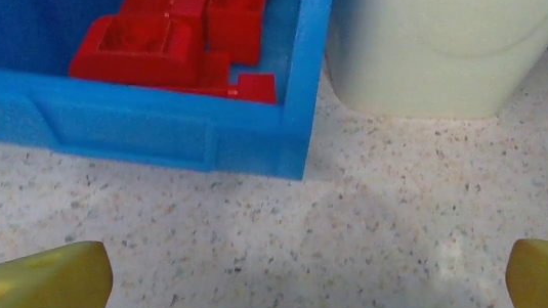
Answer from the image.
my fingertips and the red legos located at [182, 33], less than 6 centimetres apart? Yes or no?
No

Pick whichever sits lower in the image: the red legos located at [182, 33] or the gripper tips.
The gripper tips

